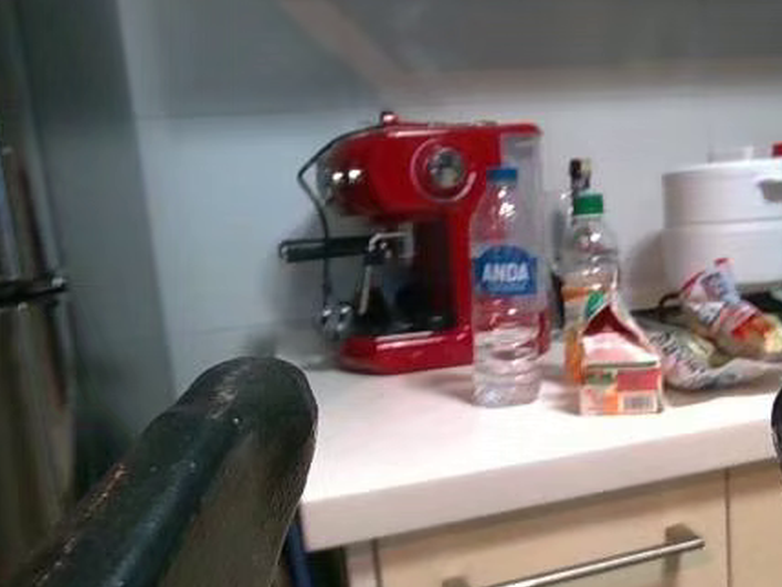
I'm curious how wide the bottle at <505, 313> is.
Answer:
My estimate is 2.2 inches.
If I'm looking through this camera, how far away is the red coffee machine at <421, 245>?
Answer:
The red coffee machine at <421, 245> sits about 36.0 inches away.
Measure the bottle at <505, 313> for me, longest side.
Answer:
About 8.2 inches.
